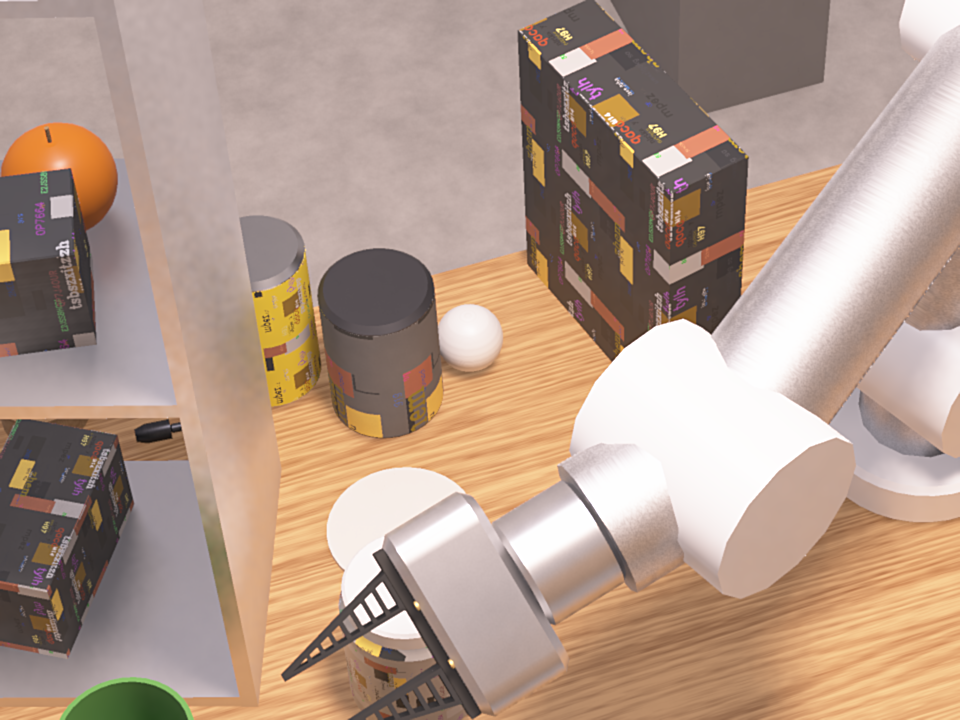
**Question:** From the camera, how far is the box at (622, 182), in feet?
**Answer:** 4.9 ft

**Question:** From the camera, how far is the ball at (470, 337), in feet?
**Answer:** 5.3 ft

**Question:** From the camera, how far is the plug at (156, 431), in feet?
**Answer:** 5.3 ft

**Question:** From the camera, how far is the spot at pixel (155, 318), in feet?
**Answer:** 4.3 ft

